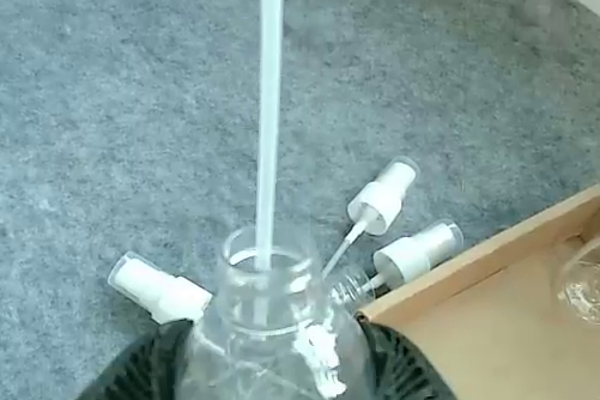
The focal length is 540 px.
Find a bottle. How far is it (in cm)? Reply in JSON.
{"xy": [276, 381], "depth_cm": 10.8}
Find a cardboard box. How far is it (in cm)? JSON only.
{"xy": [561, 393], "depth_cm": 24.3}
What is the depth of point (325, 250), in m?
0.27
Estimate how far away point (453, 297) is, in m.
0.26
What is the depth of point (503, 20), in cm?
37.8
